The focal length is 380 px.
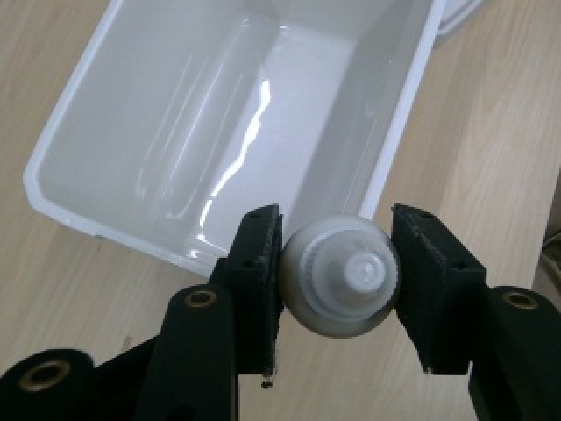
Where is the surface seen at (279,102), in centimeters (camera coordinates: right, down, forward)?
(0.0, -9.6, 34.0)

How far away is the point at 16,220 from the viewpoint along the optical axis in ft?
1.146

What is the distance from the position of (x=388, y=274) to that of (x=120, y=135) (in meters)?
0.238

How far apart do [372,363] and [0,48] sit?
17.75 inches

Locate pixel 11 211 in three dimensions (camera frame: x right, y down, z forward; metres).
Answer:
(-0.239, 0.001, 0.352)

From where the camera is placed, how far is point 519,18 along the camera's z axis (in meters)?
0.331

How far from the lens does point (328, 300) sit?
0.083m

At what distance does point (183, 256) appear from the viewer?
192 millimetres

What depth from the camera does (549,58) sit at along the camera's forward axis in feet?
1.053

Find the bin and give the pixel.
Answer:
(195, 132)

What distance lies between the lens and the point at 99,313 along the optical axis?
0.323 metres

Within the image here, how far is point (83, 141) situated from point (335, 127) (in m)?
0.194

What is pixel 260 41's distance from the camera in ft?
1.160

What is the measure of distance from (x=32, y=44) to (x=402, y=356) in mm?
443

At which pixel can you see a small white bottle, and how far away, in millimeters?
(339, 274), 80 millimeters

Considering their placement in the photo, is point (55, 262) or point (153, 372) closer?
point (153, 372)

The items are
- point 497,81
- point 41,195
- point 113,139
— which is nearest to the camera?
point 41,195

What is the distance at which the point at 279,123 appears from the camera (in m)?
0.336

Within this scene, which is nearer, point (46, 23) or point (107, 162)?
point (107, 162)
